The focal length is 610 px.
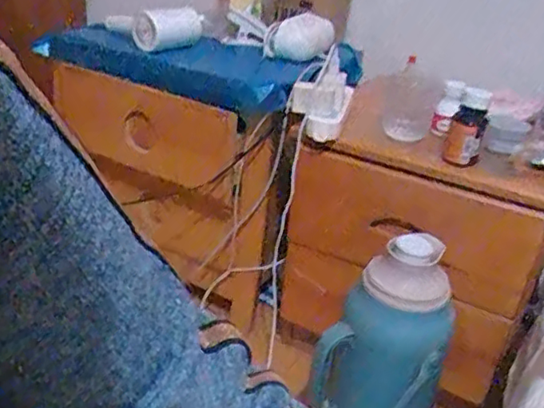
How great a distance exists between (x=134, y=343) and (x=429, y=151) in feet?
2.523

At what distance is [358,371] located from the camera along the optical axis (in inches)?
32.46

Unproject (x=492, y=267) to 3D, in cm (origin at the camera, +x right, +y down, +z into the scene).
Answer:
(30.7, 8.9, 85.1)

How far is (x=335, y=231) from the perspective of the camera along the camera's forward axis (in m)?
0.962

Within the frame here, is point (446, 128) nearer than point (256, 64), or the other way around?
point (446, 128)

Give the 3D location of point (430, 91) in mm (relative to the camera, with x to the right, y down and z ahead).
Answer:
(248, -177, 964)

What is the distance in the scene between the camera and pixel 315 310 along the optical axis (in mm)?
1040

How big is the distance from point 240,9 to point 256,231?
45.0 centimetres

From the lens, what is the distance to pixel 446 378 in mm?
981

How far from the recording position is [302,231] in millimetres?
1007

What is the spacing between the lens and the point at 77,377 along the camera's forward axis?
0.822 feet

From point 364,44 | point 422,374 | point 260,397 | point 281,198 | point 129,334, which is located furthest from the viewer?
point 364,44

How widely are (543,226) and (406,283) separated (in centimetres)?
20.7

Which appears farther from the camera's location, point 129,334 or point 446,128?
point 446,128

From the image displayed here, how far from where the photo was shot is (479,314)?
0.902 meters

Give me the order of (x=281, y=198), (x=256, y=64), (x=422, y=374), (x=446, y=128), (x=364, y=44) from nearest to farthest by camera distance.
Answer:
1. (x=422, y=374)
2. (x=446, y=128)
3. (x=281, y=198)
4. (x=256, y=64)
5. (x=364, y=44)

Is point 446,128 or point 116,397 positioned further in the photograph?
point 446,128

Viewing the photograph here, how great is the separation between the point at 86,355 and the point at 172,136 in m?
0.891

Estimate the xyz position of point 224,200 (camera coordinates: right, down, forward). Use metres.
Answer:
(-0.083, -0.007, 1.084)

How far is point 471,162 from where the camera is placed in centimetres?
85.8

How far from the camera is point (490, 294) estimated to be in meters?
0.869

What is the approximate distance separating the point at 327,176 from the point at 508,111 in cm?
32.1

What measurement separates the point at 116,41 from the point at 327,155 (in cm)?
48.4
